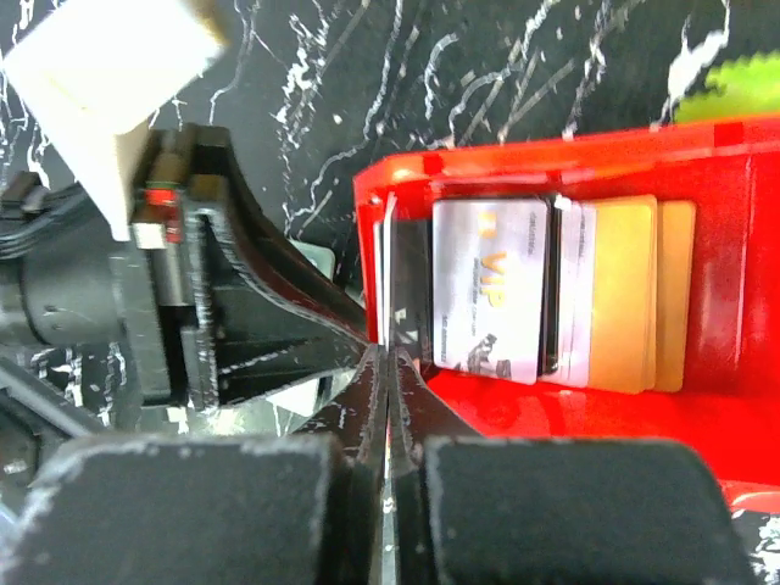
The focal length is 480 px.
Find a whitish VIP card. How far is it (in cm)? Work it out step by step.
Position in the image: (489, 243)
Opposite edges: (479, 373), (492, 199)
Apparent size = sqrt((492 - 479)^2 + (373 - 199)^2) = 174 px
True size ≈ 8.5 cm
Distance from the camera = focal length * true size / apparent size = 480 * 8.5 / 174 = 23.4 cm
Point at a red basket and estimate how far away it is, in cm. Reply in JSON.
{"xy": [697, 417], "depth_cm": 19.5}
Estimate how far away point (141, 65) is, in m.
0.123
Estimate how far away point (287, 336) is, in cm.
20.7
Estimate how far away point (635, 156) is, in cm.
14.3
